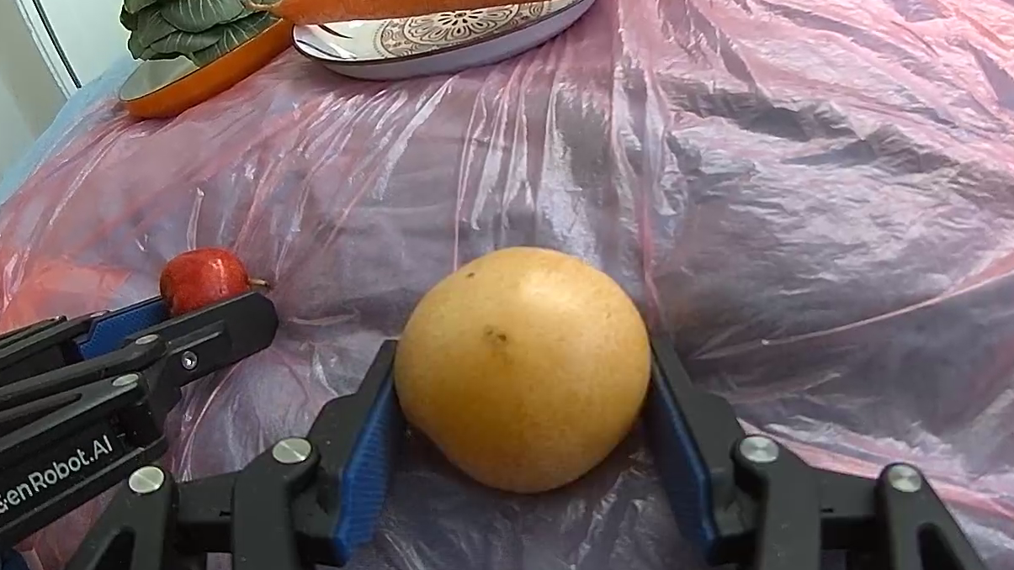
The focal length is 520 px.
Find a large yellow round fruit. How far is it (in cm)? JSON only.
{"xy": [522, 363], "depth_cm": 8.7}
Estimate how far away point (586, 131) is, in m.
0.16
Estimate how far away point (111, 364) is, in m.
0.09
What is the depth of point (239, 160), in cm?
19.9
